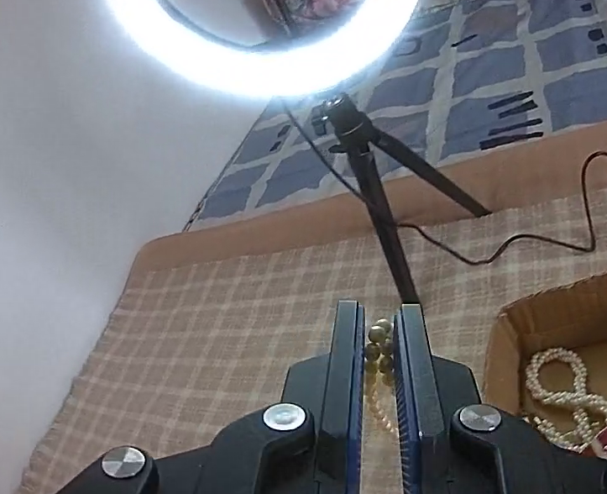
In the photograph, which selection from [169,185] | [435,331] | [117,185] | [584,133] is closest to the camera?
[435,331]

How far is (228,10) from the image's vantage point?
1065mm

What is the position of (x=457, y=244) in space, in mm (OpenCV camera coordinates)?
(148, -1, 483)

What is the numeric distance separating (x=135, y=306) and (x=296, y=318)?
0.31 meters

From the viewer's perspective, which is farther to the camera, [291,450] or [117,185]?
[117,185]

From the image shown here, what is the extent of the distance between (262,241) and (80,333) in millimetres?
313

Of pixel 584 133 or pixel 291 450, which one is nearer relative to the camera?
pixel 291 450

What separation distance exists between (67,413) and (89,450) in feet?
0.32

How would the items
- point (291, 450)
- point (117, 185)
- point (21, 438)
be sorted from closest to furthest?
point (291, 450) < point (21, 438) < point (117, 185)

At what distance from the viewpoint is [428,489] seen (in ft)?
0.23

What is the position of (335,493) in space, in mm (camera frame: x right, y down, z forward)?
(4, 38, 73)

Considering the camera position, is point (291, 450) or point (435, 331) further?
point (435, 331)

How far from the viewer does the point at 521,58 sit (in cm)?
69.7

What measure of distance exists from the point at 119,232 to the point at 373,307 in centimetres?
47.6

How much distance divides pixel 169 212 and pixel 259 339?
0.42m

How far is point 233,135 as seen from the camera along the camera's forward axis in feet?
3.43

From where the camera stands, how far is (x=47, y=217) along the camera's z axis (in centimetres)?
68.8

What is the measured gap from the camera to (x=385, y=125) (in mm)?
748

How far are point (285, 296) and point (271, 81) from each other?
0.26 metres

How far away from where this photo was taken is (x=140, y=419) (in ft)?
1.80

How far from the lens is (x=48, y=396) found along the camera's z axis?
649 millimetres

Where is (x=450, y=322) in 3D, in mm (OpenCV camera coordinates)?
(122, 65, 422)

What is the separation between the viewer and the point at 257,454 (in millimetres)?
76
